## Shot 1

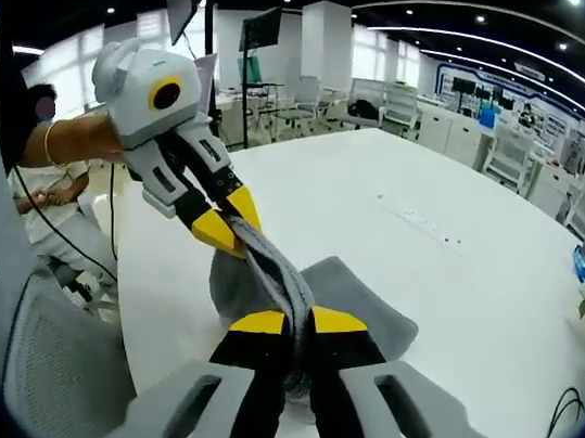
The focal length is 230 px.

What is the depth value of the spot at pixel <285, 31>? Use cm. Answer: ~375.4 cm.
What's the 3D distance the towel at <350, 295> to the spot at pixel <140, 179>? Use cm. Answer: ~30.2 cm.
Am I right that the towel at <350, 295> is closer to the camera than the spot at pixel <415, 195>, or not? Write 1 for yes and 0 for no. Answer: 1
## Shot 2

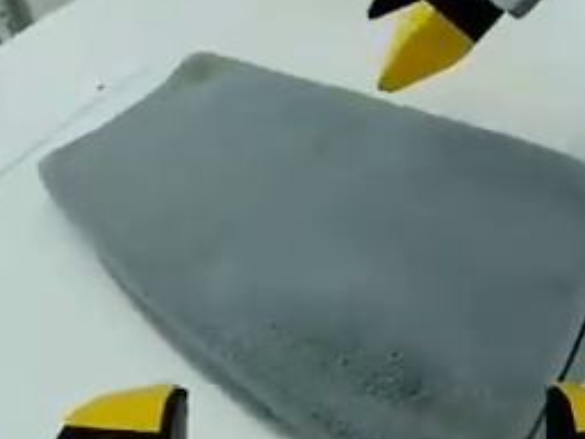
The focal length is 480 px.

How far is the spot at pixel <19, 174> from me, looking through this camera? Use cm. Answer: ~39.0 cm.
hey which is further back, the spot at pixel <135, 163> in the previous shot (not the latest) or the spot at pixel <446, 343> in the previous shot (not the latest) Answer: The spot at pixel <446, 343> in the previous shot (not the latest).
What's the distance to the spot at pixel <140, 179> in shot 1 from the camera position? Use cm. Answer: ~15.6 cm.
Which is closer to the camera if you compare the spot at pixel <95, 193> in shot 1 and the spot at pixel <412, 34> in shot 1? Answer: The spot at pixel <95, 193> in shot 1.
